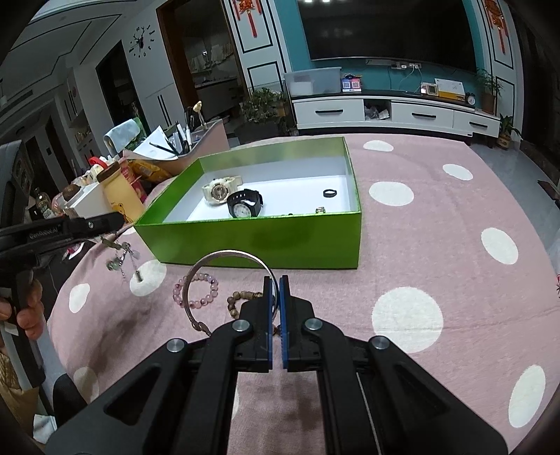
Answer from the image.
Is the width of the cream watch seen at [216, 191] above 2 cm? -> Yes
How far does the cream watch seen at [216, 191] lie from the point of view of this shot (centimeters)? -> That's 35.6 cm.
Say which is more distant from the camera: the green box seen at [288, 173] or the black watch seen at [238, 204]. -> That's the green box.
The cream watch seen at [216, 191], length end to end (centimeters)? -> Probably 6.1 cm.
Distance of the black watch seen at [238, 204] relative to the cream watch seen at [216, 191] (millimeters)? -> Best guess: 85 mm.
